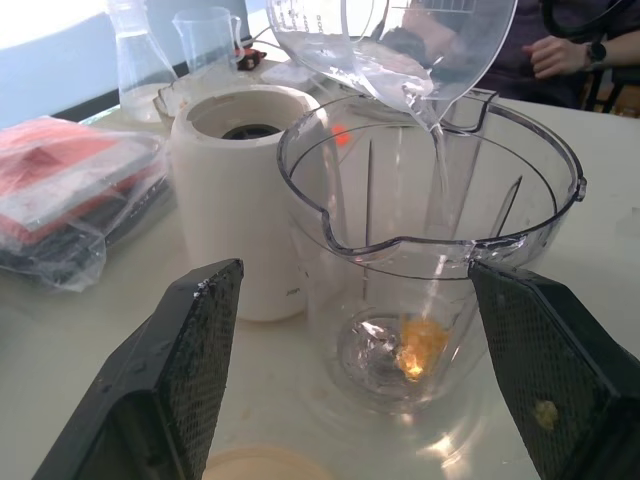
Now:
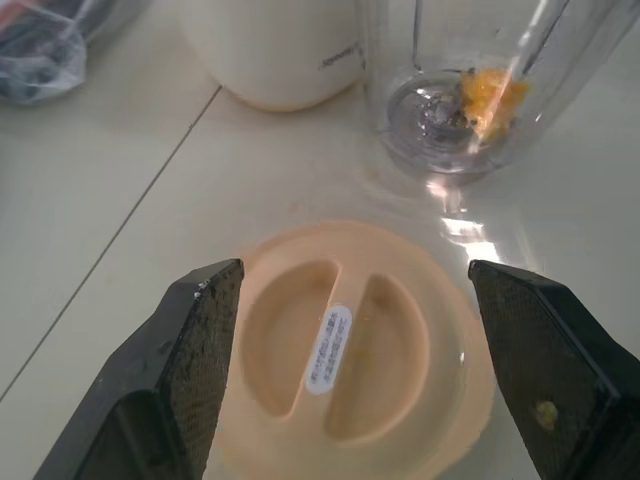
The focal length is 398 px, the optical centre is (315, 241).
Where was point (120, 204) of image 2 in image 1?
hidden
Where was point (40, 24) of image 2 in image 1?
[77, 237]
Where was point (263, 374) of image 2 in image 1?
out of view
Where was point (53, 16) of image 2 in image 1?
[89, 231]
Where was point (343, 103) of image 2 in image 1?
[305, 323]
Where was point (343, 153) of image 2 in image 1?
[296, 372]
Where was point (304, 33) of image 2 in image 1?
[271, 277]
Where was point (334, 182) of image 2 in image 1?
[283, 400]
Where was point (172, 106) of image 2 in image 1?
hidden
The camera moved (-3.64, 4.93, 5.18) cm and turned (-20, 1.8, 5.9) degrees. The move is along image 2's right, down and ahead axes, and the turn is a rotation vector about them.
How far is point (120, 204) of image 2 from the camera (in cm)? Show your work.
Match in image 1: hidden, so can't triangulate
Estimated depth: about 25.2 cm
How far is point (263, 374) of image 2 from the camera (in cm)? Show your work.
Match in image 1: out of view, so can't triangulate
Estimated depth: about 17.8 cm
